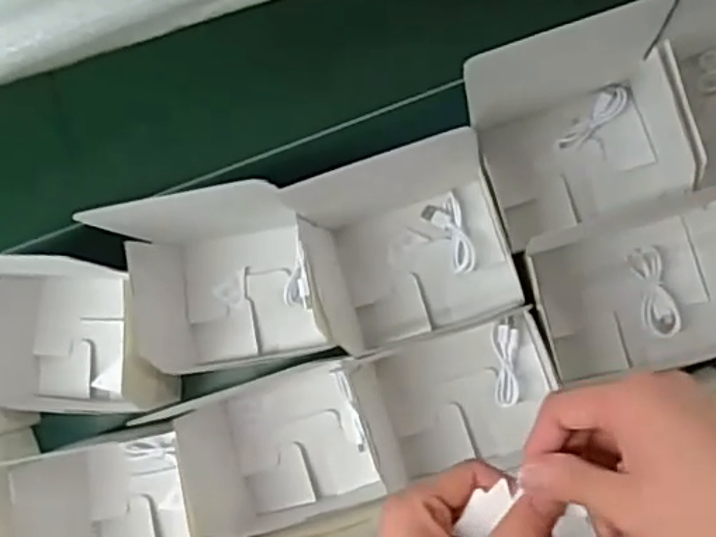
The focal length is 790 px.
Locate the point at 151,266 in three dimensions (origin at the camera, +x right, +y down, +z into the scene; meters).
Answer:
(-0.189, -0.002, 0.727)

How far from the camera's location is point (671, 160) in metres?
0.661

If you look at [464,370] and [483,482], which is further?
[464,370]

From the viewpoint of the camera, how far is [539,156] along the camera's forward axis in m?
0.676

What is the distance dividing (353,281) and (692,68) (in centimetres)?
34.2

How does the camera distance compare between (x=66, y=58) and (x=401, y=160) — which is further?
(x=401, y=160)

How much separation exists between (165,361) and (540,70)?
1.392 ft

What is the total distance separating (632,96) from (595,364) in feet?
0.763

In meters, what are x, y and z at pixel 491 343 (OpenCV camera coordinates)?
(0.116, 0.065, 0.680)

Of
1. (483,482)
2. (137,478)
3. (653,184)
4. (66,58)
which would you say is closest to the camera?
(66,58)

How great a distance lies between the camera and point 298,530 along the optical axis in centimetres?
65.4

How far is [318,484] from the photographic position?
2.295ft

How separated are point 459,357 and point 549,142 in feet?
0.660

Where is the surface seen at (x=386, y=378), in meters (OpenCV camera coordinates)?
(0.025, 0.098, 0.697)

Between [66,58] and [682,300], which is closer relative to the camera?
[66,58]

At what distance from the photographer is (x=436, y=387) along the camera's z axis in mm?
690

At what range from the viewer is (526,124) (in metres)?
0.679

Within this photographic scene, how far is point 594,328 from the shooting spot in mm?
669

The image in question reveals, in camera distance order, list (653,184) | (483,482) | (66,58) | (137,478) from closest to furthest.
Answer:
(66,58), (483,482), (653,184), (137,478)

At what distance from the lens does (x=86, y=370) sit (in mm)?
733

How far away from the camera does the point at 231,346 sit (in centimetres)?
71.6

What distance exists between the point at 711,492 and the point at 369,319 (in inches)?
15.21

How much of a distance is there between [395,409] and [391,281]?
11.2 cm
